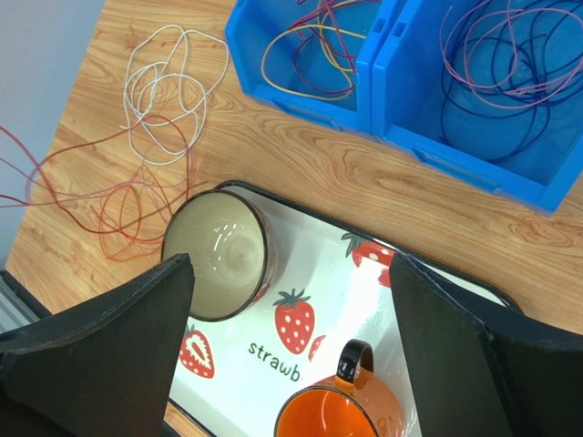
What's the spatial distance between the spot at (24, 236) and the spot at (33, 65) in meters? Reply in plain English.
The distance from the spot at (24, 236) to the spot at (33, 65) is 0.287 meters.
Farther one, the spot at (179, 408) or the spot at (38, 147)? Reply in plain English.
Between the spot at (38, 147) and the spot at (179, 408), the one that lies farther from the camera is the spot at (38, 147).
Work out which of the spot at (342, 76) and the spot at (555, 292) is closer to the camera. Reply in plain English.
Between the spot at (342, 76) and the spot at (555, 292), the one more in the foreground is the spot at (555, 292).
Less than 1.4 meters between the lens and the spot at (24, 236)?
yep
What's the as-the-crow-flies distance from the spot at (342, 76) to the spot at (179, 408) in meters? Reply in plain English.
distance from the spot at (342, 76) to the spot at (179, 408) is roughly 0.416 meters
